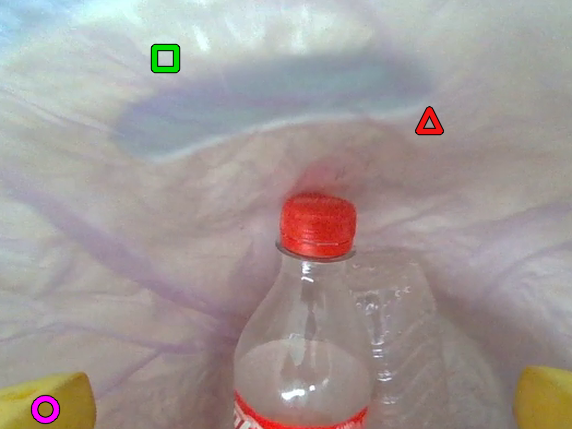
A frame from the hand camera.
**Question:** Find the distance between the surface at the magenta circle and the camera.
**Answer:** 7.4 cm

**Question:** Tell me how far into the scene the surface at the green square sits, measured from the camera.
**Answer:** 10.2 cm

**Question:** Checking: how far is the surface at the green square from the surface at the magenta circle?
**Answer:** 7.8 cm

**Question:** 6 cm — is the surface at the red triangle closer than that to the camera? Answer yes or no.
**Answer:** No

